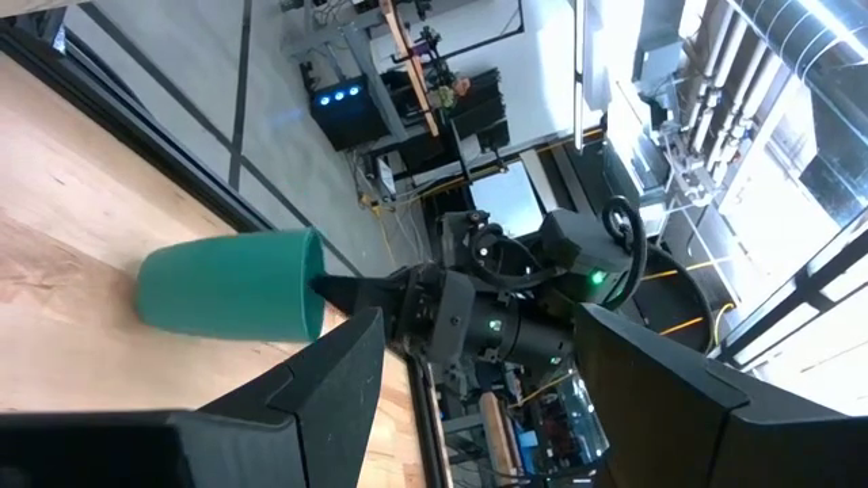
Distance from the fingertips to the teal cup near (224, 289): 21 centimeters.
